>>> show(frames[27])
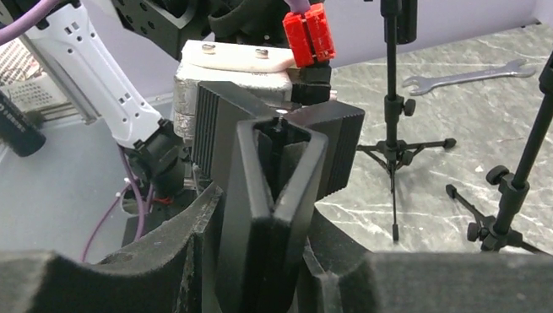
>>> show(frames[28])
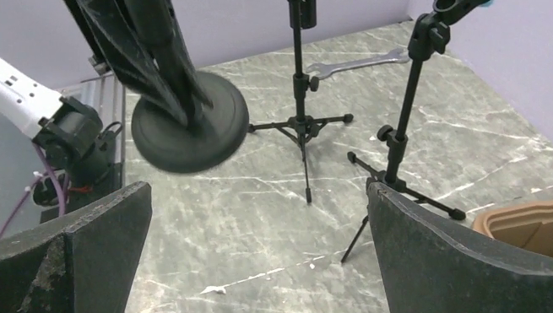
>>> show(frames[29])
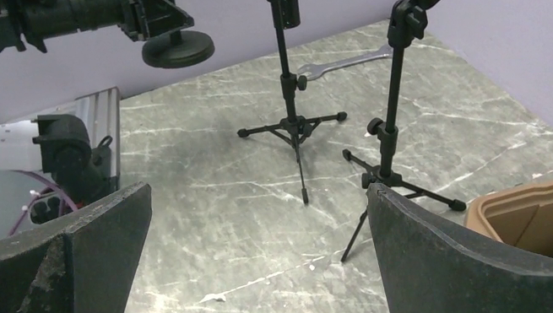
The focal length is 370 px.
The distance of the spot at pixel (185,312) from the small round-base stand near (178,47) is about 37.0cm.
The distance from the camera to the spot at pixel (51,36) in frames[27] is 40.9cm.
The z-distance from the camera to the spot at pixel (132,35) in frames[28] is 26.7cm.
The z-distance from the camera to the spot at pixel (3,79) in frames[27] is 91.3cm.
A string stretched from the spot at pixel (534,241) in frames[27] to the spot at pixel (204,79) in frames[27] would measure 49.9cm.
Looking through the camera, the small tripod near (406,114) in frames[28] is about 39.8cm away.
